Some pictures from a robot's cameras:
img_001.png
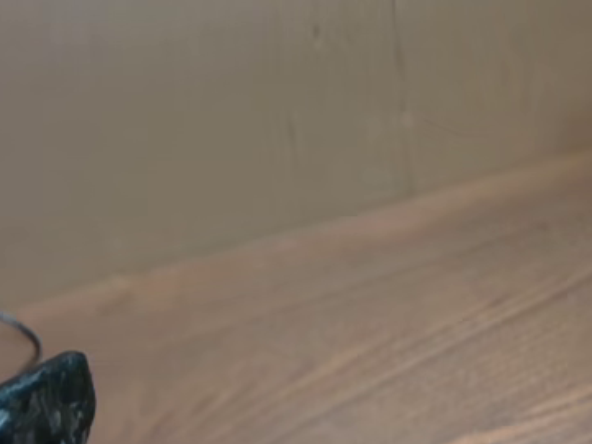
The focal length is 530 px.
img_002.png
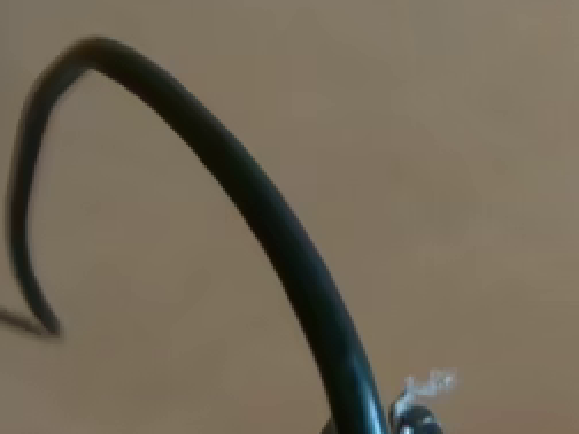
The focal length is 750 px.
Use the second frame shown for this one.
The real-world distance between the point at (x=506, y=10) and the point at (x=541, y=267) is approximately 20.1 cm.
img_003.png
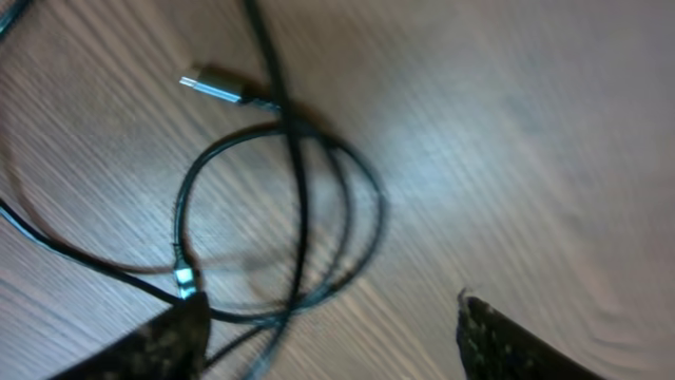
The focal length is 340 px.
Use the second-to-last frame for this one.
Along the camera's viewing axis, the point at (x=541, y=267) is 43.9 cm out.
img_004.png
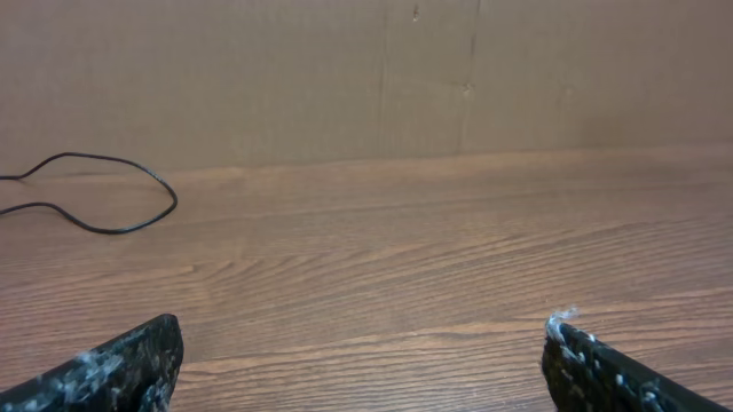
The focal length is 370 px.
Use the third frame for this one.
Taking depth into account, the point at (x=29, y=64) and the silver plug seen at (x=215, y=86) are 8.7 cm apart.
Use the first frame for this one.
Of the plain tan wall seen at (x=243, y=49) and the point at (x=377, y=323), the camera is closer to the point at (x=377, y=323).
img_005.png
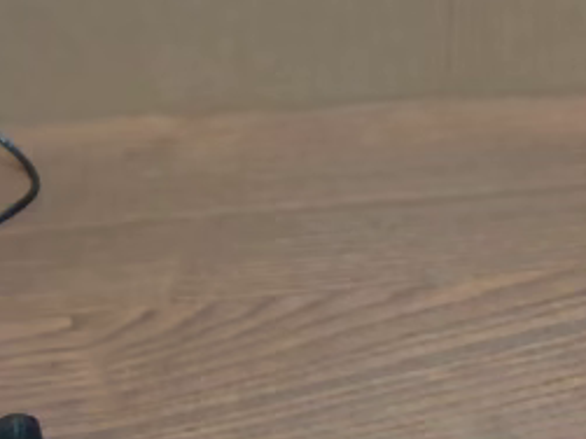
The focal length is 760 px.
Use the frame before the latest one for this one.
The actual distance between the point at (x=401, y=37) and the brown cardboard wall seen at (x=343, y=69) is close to 10.0 cm.
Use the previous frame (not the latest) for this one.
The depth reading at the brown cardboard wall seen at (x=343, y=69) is 56.3 cm.
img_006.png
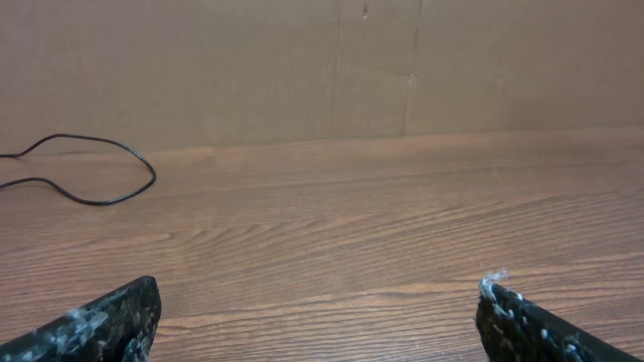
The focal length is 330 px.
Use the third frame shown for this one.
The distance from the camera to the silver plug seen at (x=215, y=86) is 16.7 cm.
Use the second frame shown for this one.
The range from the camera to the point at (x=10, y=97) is 31.1 cm.
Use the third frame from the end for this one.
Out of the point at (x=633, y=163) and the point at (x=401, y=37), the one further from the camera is the point at (x=633, y=163).
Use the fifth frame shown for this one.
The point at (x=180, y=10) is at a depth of 58.9 cm.
